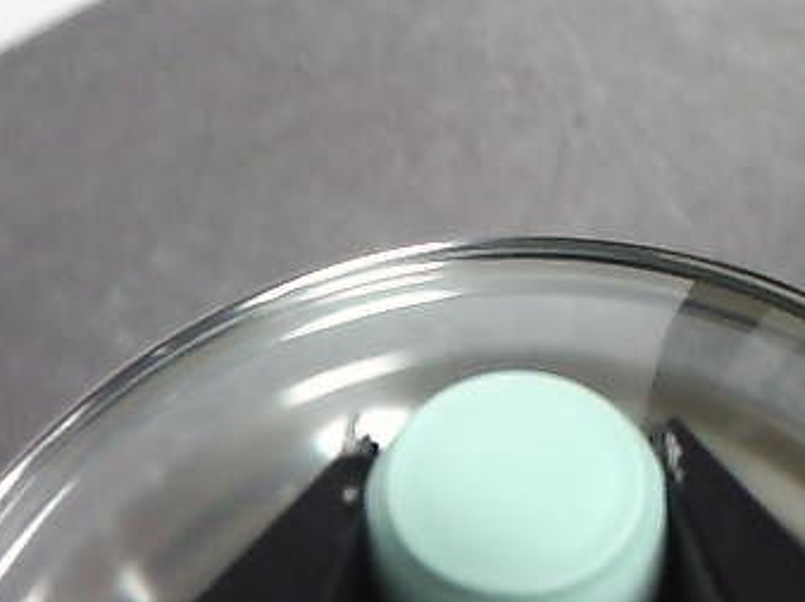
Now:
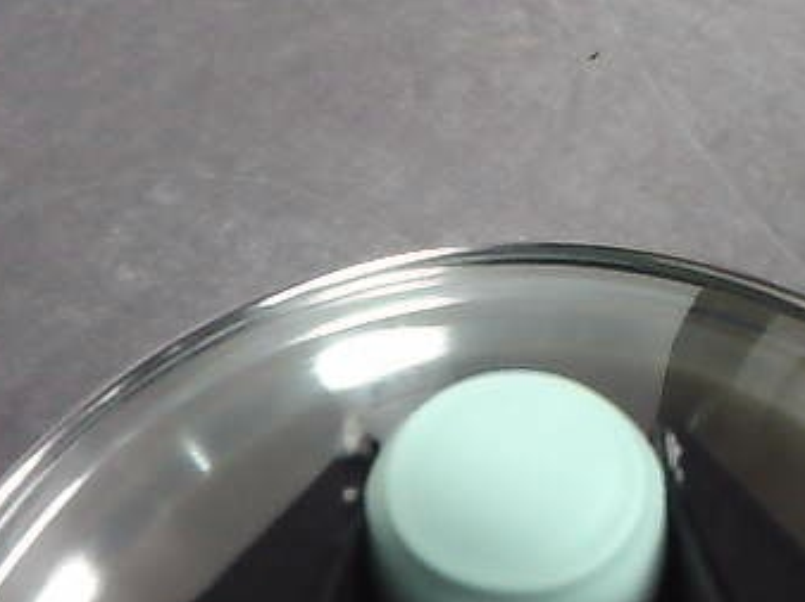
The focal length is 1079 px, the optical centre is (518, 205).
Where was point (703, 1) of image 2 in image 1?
[685, 69]
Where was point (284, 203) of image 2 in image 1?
[278, 267]
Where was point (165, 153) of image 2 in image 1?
[164, 218]
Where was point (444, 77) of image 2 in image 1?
[434, 143]
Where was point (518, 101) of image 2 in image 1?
[505, 167]
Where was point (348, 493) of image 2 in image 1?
on the gripper
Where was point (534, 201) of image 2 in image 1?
hidden
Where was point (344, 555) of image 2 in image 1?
on the gripper
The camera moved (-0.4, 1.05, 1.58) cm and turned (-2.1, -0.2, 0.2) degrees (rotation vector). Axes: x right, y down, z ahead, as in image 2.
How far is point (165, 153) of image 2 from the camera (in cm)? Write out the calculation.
Same point in image 1: (164, 218)
Lens distortion: small
Without the rotation = (164, 218) rotated by (2.1, 0.2, -0.2) degrees = (168, 180)
Parallax in y = 180 - 153 = 27 px
Pixels from centre = 180 - 205 = -25 px
Depth = (focal length * move down - pixels from centre * move ahead) / parallax = (1079 * 1.05 - (-25) * 1.58) / 27 = (1132.95 - (-39.5)) / 27 = 1172.45 / 27 = 43.4 cm
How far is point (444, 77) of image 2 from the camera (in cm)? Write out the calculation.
Same point in image 1: (434, 143)
Lens distortion: small
Without the rotation = (434, 143) rotated by (2.1, 0.2, -0.2) degrees = (437, 104)
Parallax in y = 104 - 77 = 27 px
Pixels from centre = 104 - 205 = -101 px
Depth = (focal length * move down - pixels from centre * move ahead) / parallax = (1079 * 1.05 - (-101) * 1.58) / 27 = (1132.95 - (-159.58)) / 27 = 1292.53 / 27 = 47.9 cm
